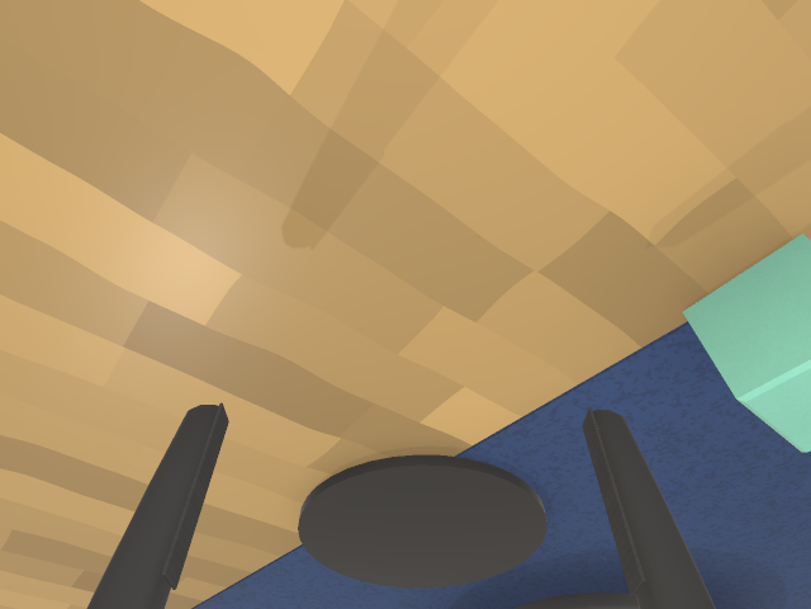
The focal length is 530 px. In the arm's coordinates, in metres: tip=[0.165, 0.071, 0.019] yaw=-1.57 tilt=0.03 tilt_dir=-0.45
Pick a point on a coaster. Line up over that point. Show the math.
Coaster: pixel (422, 522)
Spot straight below the gripper: (405, 313)
Gap right in the image ~ 0.008 m
Gap up in the image ~ -0.099 m
Image right, in the arm's axes = (cos(yaw), sin(yaw)) = (cos(-1.57), sin(-1.57)) = (0.001, -1.000)
Image up, in the arm's axes = (-sin(yaw), cos(yaw)) = (1.000, 0.001)
Move = gap right * image right + gap up * image up = 0.008 * (0.001, -1.000) + (-0.099) * (1.000, 0.001) = (-0.099, -0.008) m
New position = tip + move = (0.165, 0.071) + (-0.099, -0.008) = (0.066, 0.063) m
Distance to move = sqrt((-0.099)**2 + (-0.008)**2) = 0.099 m
Lined up before moving (within 0.02 m)? 0.099 >= 0.02, so no
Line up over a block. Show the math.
Block: pixel (766, 339)
Spot straight below the gripper: (405, 313)
Gap right in the image ~ 0.080 m
Gap up in the image ~ 0.010 m (as if seen from straight overhead; perspective puts the point's pixel below the landing spot)
Image right, in the arm's axes = (cos(yaw), sin(yaw)) = (cos(-1.57), sin(-1.57)) = (0.001, -1.000)
Image up, in the arm's axes = (-sin(yaw), cos(yaw)) = (1.000, 0.001)
Move = gap right * image right + gap up * image up = 0.080 * (0.001, -1.000) + 0.010 * (1.000, 0.001) = (0.010, -0.080) m
New position = tip + move = (0.165, 0.071) + (0.010, -0.080) = (0.175, -0.009) m
Distance to move = sqrt(0.010**2 + (-0.080)**2) = 0.081 m
Lined up before moving (within 0.02 m)? 0.081 >= 0.02, so no
